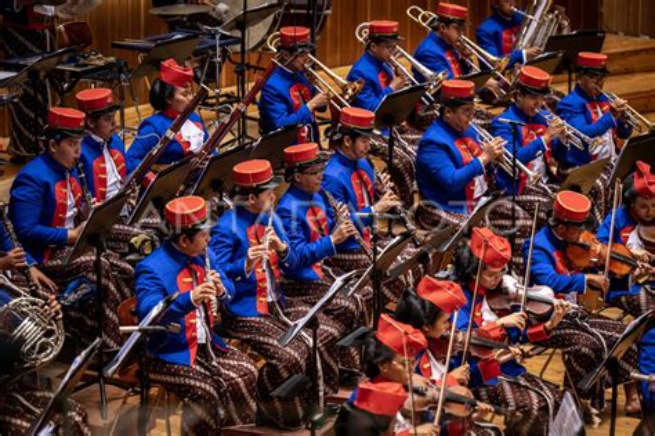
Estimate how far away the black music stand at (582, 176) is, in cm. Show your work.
Edge pixels: (560, 189), (609, 159)
Physical size ≈ 32.8 cm
Size in pixels = √((609 − 560)² + (189 − 159)²) = 57 px
Focal length ≈ 2370 px
Distance from the camera = focal length × physical size ÷ size in pixels = 2370 × 32.8 ÷ 57 = 1363.8 cm
